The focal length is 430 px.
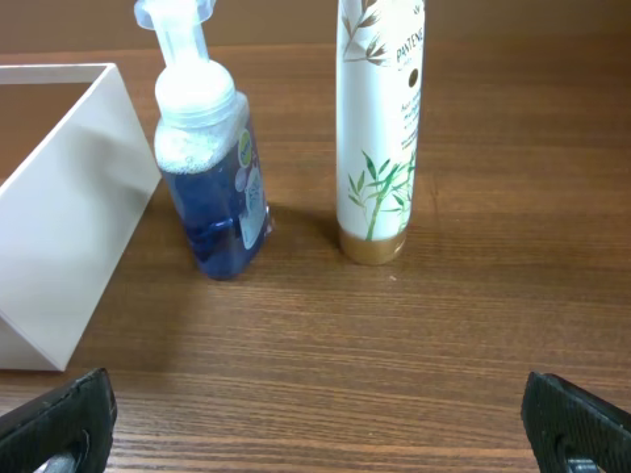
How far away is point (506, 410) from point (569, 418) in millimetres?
162

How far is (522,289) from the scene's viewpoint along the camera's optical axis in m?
0.27

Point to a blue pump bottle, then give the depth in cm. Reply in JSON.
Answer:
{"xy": [212, 171], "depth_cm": 23.6}

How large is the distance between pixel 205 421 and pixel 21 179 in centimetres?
15.7

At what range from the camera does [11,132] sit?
1.170 feet

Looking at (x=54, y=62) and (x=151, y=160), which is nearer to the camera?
(x=151, y=160)

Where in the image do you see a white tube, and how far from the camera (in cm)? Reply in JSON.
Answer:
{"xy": [379, 132], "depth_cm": 21.9}

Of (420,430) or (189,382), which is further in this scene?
(189,382)

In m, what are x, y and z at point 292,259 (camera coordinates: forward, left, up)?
(0.302, 0.016, -0.016)

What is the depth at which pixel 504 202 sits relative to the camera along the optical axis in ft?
1.08

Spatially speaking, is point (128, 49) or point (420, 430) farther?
point (128, 49)

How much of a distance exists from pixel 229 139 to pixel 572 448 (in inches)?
8.13

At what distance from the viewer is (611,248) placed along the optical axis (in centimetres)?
29.1

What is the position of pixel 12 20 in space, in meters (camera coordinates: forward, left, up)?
(0.570, 0.398, 0.285)

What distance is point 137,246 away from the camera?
0.32 meters

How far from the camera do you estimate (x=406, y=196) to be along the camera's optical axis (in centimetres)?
26.0

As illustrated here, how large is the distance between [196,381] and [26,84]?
256 millimetres

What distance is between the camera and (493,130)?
0.40 m

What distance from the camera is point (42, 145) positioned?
237mm
